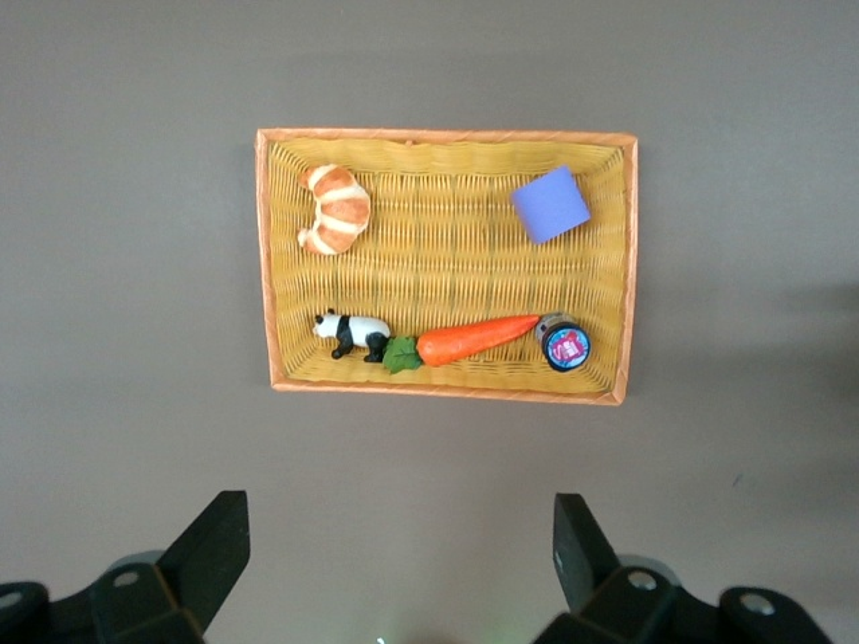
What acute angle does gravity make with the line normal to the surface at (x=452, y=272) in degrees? approximately 1°
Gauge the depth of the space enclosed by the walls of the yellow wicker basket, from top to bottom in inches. approximately 2.5in
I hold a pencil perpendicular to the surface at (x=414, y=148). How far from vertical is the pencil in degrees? approximately 62°
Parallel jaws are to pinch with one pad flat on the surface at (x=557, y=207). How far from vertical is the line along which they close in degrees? approximately 4°
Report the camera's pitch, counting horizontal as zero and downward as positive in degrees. approximately 80°
